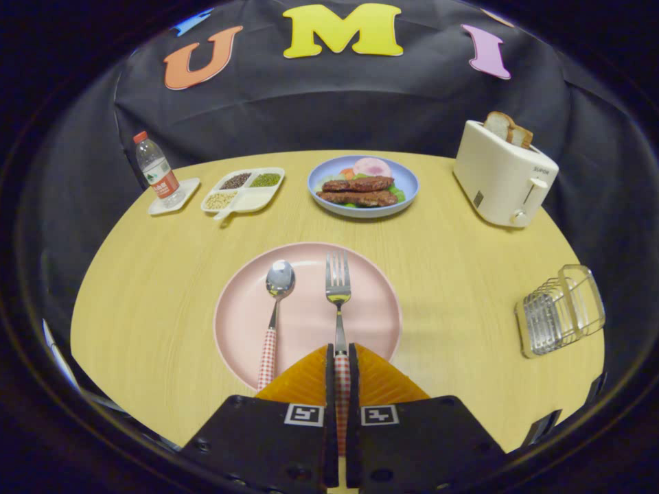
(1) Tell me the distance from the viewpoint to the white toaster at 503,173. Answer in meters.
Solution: 0.250
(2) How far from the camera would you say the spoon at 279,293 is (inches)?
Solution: 10.2
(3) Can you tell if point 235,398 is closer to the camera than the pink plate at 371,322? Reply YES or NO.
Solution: YES
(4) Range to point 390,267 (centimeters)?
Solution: 29.1
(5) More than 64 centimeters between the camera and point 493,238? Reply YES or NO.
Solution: NO
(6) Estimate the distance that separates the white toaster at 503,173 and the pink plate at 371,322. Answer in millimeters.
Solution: 327
